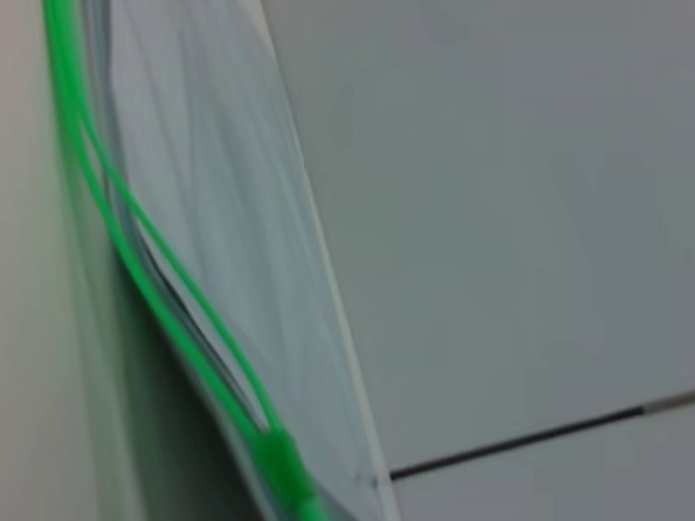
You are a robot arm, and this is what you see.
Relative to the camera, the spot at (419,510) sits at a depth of 42cm.
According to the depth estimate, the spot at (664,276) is 42cm from the camera.
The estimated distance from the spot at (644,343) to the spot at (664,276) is 3cm.
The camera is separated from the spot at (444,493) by 42cm.
